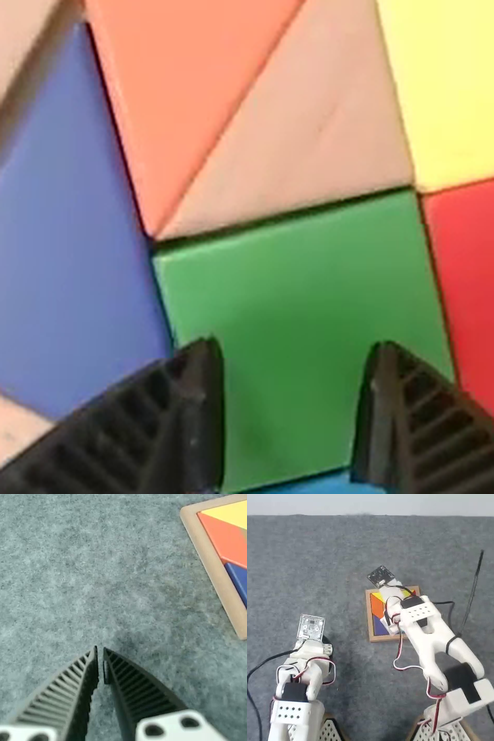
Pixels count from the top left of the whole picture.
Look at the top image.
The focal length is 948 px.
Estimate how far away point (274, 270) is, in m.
0.13
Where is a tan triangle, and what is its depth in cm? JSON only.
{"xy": [307, 131], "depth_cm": 12.4}
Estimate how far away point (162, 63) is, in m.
0.12
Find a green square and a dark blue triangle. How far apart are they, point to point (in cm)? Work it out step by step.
Green square: at (295, 319), depth ≈ 12.8 cm
Dark blue triangle: at (34, 266), depth ≈ 12.9 cm
Difference in the image plane ≈ 3.6 cm
Depth difference = 12.9 - 12.8 = 0.1 cm
Distance = √(difference in the image plane² + depth difference²) = √(3.6² + 0.1²) = 3.6 cm
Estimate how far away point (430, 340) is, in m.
0.13
